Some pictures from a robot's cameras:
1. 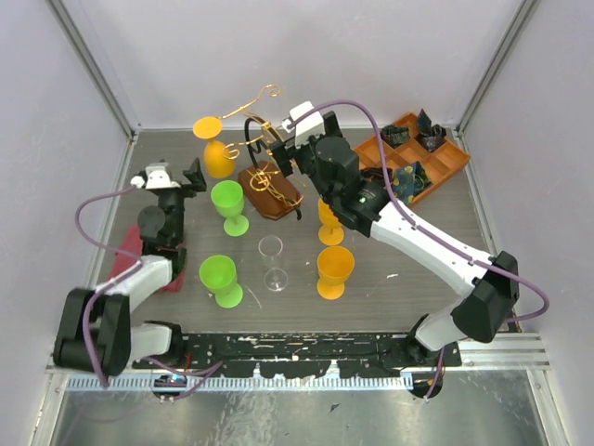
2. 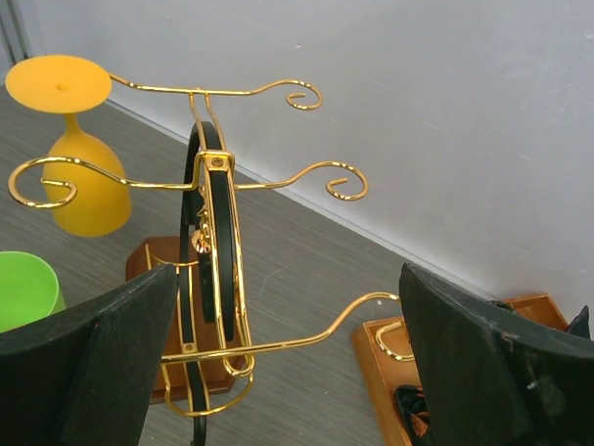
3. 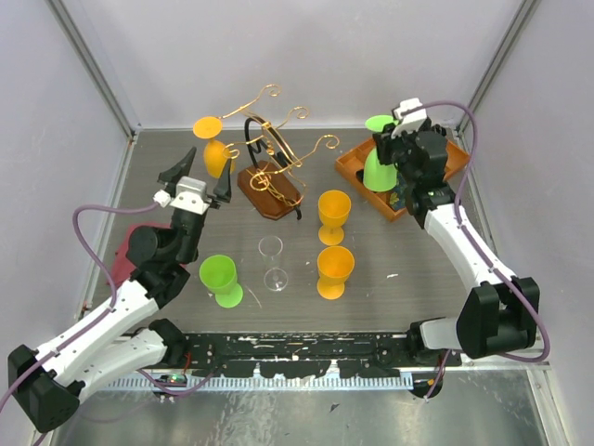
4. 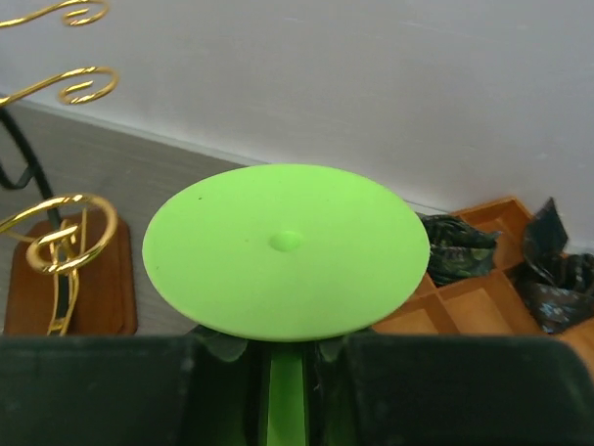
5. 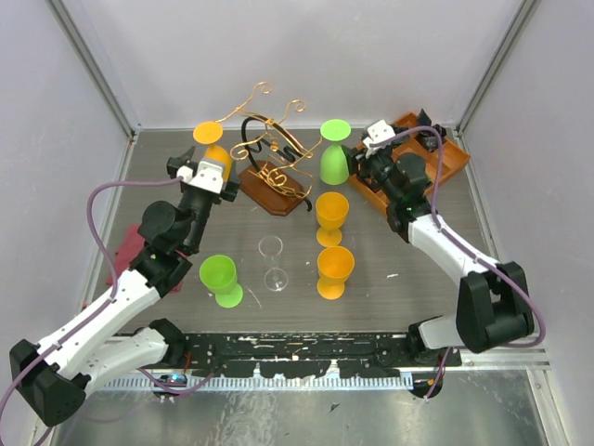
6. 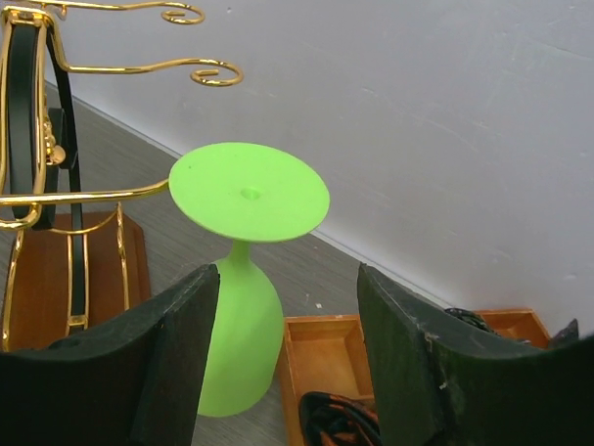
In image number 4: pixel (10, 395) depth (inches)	1.2
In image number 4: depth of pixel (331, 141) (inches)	20.9
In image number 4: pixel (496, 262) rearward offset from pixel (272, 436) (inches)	14.2
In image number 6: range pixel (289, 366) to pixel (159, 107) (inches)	17.7
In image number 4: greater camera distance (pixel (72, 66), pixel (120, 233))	pixel (72, 66)
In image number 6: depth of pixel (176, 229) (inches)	20.0
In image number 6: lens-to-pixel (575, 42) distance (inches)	13.4
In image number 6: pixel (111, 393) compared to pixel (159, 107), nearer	pixel (111, 393)
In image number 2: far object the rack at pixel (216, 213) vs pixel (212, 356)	rack at pixel (216, 213)
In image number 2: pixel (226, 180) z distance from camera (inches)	9.9
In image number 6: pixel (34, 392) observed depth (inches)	1.9
